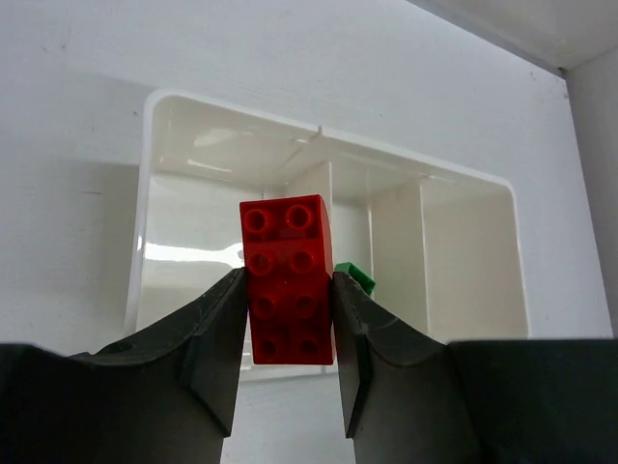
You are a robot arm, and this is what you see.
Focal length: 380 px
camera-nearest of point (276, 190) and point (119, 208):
Point (119, 208).
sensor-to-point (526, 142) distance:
21.1 inches.
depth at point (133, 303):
6.4 inches.
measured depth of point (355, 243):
13.4 inches.
